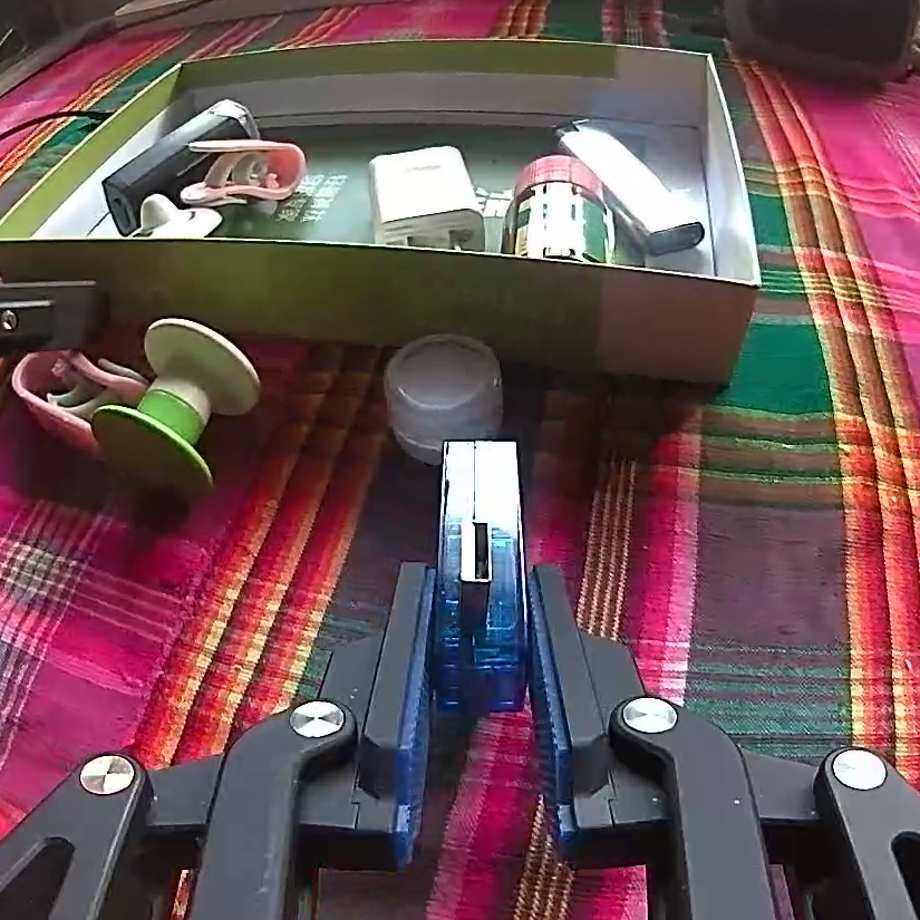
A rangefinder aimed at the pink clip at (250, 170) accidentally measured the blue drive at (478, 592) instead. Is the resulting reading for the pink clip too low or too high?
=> too low
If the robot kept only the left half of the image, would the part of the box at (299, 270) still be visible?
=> yes
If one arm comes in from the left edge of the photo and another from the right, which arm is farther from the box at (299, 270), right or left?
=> right
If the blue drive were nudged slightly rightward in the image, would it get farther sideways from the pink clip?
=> yes
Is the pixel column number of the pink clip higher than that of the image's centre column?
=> no
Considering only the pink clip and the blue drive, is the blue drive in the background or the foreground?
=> the foreground
